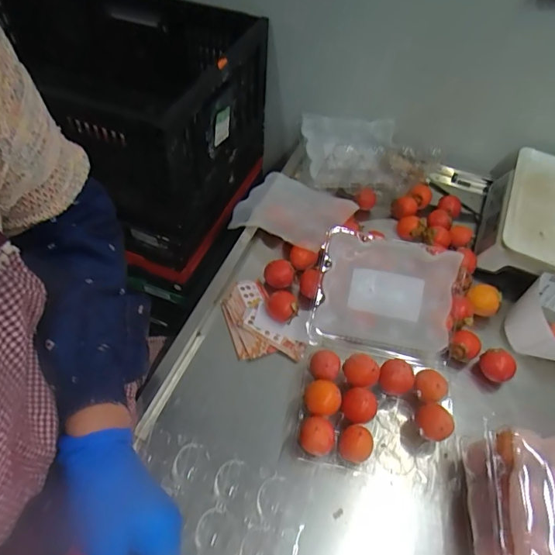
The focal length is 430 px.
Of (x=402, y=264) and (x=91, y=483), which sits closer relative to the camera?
(x=91, y=483)

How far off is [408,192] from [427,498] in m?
0.50

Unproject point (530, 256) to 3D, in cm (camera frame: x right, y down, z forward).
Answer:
(37.7, -3.2, 64.8)

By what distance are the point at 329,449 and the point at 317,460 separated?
0.83 inches

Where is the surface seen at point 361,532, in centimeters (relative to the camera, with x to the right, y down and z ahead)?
(9.2, 27.8, 48.2)

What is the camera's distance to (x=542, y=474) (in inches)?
17.27

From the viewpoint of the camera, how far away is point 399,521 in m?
0.49

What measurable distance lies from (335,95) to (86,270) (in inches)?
38.11

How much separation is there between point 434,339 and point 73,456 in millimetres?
468

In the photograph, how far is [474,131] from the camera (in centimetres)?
103.9

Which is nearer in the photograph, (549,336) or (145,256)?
(549,336)

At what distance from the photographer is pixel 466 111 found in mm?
988

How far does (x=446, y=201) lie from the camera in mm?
771

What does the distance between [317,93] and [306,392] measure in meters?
0.85

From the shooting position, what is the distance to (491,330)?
26.34 inches

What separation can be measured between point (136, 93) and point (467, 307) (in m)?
0.78

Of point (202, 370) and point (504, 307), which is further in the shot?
point (504, 307)

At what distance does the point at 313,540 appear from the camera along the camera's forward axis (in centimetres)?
47.3

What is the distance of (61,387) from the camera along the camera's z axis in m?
0.34

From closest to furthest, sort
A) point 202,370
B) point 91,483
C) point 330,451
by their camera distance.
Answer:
point 91,483
point 330,451
point 202,370

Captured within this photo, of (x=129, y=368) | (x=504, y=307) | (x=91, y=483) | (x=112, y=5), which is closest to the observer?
(x=91, y=483)

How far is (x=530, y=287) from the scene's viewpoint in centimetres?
68.2

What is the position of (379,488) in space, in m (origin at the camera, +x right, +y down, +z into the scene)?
(0.116, 0.240, 0.501)
